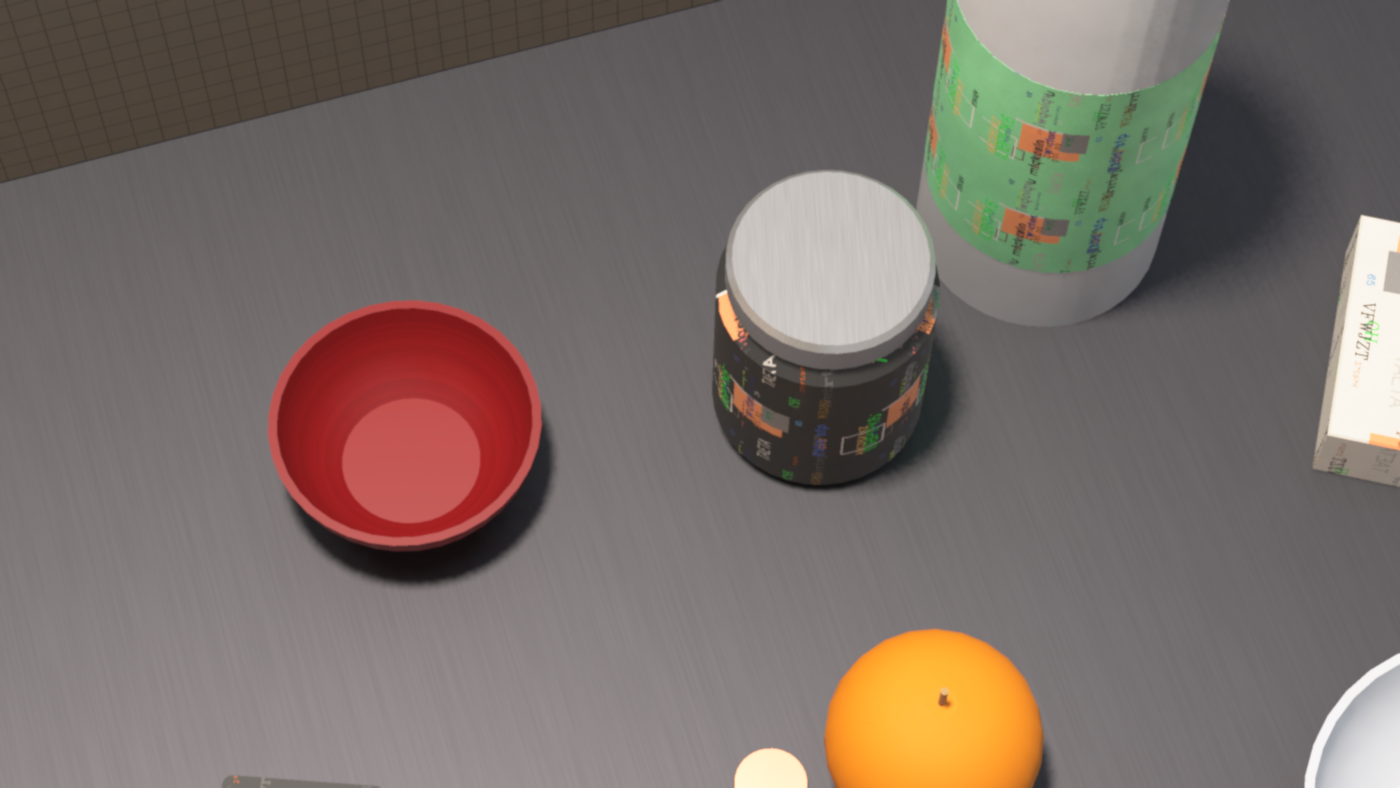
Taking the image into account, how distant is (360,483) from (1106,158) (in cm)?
27.9

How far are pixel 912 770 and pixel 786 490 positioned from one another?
14.1 centimetres

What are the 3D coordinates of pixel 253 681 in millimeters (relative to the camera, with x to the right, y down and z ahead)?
(-150, 97, 1042)

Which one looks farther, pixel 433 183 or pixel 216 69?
pixel 216 69

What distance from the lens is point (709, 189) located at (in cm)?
113.0

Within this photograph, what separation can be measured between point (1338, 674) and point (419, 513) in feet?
1.04

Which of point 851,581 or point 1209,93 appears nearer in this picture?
point 851,581

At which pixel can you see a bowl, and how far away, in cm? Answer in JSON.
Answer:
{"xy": [405, 425], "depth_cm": 108.1}

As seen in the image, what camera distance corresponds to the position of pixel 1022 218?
1.04m

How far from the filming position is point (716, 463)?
1081 mm

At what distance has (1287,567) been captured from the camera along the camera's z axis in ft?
3.50

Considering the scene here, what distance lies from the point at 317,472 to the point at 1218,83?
365 mm

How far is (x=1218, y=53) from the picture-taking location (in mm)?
1159

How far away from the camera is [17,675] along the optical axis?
1042 mm

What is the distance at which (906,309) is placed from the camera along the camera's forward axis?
99.5 centimetres

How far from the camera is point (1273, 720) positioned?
3.415 ft

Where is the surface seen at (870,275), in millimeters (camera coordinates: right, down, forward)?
(55, -38, 1000)

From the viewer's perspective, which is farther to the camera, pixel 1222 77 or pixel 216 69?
pixel 216 69
